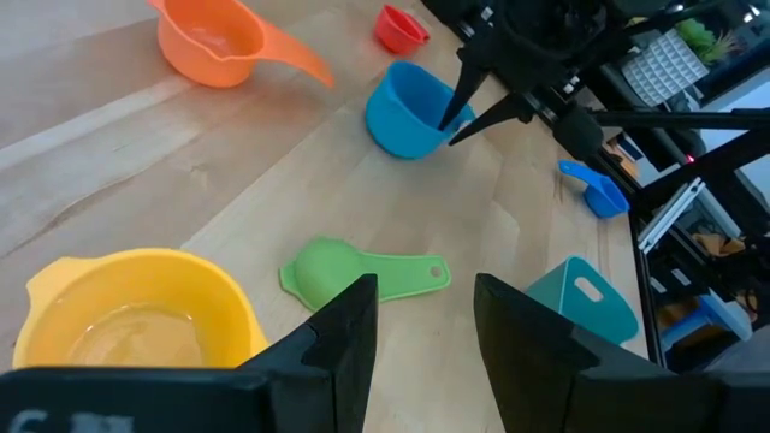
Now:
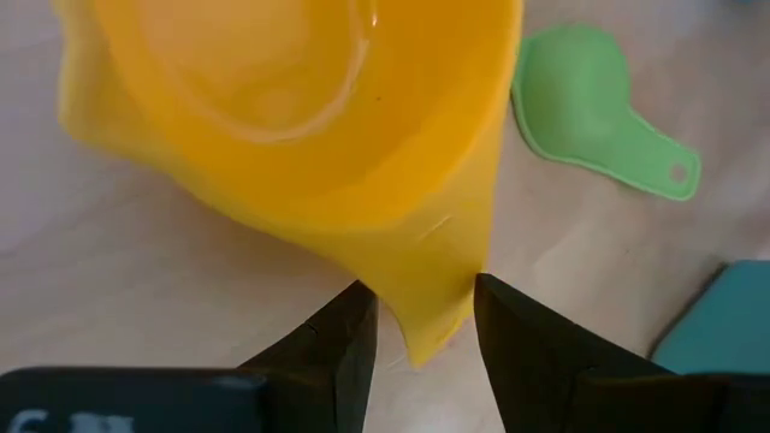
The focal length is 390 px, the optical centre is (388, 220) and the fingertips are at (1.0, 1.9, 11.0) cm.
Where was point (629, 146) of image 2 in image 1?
[393, 275]
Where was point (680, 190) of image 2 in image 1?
[443, 280]
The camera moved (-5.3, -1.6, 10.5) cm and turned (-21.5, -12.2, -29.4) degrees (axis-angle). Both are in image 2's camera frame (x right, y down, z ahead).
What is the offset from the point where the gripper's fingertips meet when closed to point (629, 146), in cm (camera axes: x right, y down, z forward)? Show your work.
In image 1: (393, 275)
Lens distortion: small
Without the rotation = (393, 275) rotated by (21.5, 12.2, 29.4) degrees = (485, 149)
Parallax in x = 485 - 629 = -144 px
Pixels from centre = 485 - 388 = 97 px
Depth = (focal length * move right - pixels from centre * move ahead) / parallax = (390 * (-5.3) - 97 * 10.5) / (-144) = (-2067 - 1018.5) / (-144) = -3085.5 / (-144) = 21.4 cm
Right of the camera = (x - centre x) * depth / focal length = (629 - 388) * 21.4 / 390 = 13.2 cm
Down from the camera = (y - centre y) * depth / focal length = (146 - 220) * 21.4 / 390 = -4.1 cm
Offset = (right, down, depth) - fingertips = (13.2, -4.1, 21.4) - (1.0, 1.9, 11.0) = (12.2, -6.0, 10.4) cm
Is that point where the fingertips would close? no
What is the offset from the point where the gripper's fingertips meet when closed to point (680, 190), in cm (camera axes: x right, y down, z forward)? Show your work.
In image 1: (443, 280)
Lens distortion: small
Without the rotation = (443, 280) rotated by (21.5, 12.2, 29.4) degrees = (528, 180)
Parallax in x = 528 - 680 = -152 px
Pixels from centre = 528 - 388 = 140 px
Depth = (focal length * move right - pixels from centre * move ahead) / parallax = (390 * (-5.3) - 140 * 10.5) / (-152) = (-2067 - 1470) / (-152) = -3537 / (-152) = 23.3 cm
Right of the camera ≈ 17.7 cm
Down from the camera ≈ -1.8 cm
Offset = (right, down, depth) - fingertips = (17.7, -1.8, 23.3) - (1.0, 1.9, 11.0) = (16.7, -3.7, 12.3) cm
Is that point where the fingertips would close? no
